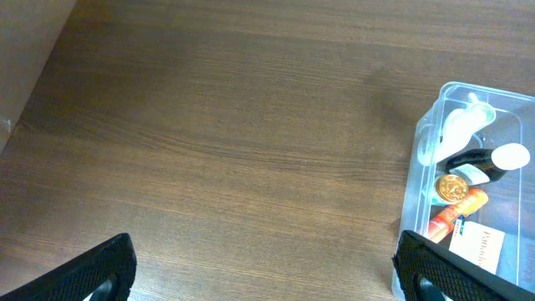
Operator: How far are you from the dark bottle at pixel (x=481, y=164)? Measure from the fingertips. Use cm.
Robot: I'd put it at 39.7 cm.
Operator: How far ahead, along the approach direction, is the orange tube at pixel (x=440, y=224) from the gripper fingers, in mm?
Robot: Roughly 229 mm.
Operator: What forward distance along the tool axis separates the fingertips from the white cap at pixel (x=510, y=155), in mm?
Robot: The white cap at pixel (x=510, y=155) is 228 mm ahead.
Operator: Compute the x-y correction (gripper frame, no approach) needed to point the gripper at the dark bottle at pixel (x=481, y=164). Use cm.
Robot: To center the dark bottle at pixel (x=481, y=164) on the tool axis, the gripper moves 29.0 cm to the right and 10.5 cm down.
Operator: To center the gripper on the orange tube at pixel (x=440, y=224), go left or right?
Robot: Right, that's it.
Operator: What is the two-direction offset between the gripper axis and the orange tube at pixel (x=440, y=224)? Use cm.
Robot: The sideways and vertical offset from the gripper's axis to the orange tube at pixel (x=440, y=224) is 24.6 cm to the right and 19.1 cm down.
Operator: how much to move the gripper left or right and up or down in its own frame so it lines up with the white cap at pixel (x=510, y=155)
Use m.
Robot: The in-plane displacement from the gripper axis to the white cap at pixel (x=510, y=155) amounts to 0.302 m to the right and 0.081 m down.
